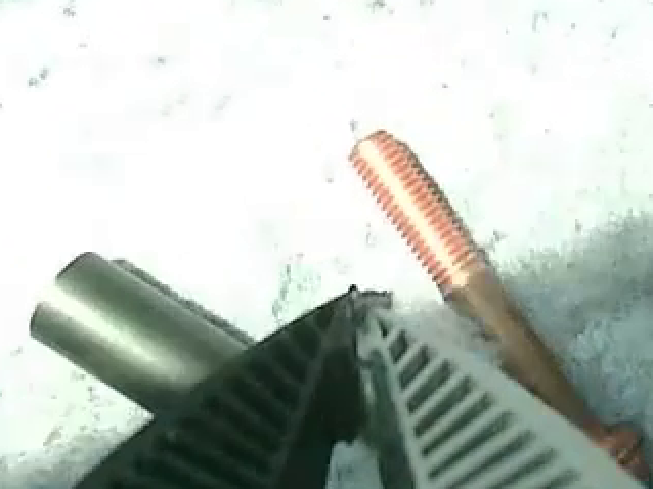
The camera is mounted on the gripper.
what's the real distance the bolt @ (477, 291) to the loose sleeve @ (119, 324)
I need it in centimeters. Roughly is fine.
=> 6 cm
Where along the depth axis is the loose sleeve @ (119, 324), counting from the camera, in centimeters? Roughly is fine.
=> 16 cm
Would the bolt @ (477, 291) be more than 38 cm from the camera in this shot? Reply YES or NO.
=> NO
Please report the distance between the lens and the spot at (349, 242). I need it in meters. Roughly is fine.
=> 0.17 m
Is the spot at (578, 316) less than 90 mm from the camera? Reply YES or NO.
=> NO
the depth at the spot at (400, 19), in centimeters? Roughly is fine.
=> 17 cm
